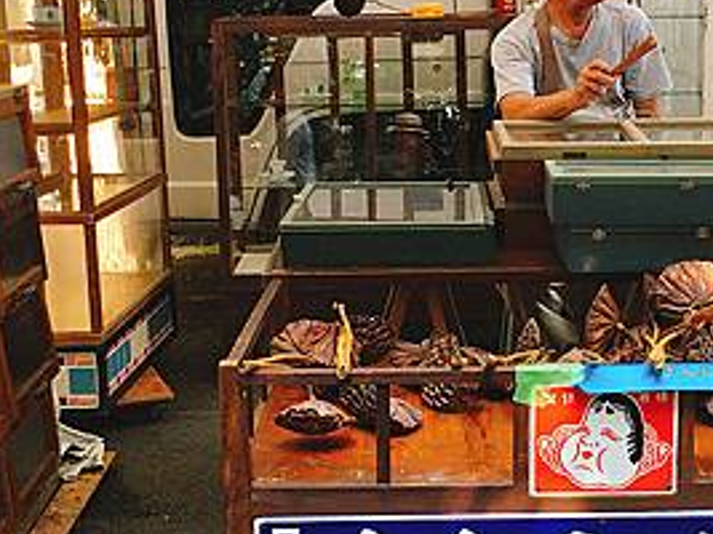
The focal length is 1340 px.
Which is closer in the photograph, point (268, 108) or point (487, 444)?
point (487, 444)

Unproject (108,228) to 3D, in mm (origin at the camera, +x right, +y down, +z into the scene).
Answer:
(-957, -148, 5331)

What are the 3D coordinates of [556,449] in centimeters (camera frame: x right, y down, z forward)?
(38, 35, 254)

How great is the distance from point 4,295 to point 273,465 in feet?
4.52

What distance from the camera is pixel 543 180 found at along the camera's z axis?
10.4 ft

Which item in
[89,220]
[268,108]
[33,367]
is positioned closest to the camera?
[33,367]

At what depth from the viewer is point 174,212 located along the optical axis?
27.0ft

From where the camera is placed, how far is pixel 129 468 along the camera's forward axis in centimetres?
473

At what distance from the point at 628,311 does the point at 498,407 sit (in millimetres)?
371

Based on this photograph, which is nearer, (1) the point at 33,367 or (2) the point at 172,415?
(1) the point at 33,367

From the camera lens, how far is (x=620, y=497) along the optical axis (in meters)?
2.54

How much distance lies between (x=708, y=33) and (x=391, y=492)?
13.4ft

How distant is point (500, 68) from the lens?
171 inches

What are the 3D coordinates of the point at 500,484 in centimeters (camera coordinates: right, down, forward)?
(28, 42, 256)

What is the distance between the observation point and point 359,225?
305 cm

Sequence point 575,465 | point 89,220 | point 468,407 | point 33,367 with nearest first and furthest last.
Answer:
point 575,465 < point 468,407 < point 33,367 < point 89,220

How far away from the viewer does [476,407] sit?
303 cm

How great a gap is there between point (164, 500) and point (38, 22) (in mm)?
1812

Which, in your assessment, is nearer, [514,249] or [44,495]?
[514,249]

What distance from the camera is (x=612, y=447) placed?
8.31ft

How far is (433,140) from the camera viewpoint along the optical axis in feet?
18.9

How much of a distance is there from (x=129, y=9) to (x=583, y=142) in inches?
122

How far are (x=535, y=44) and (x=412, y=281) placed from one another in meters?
1.60
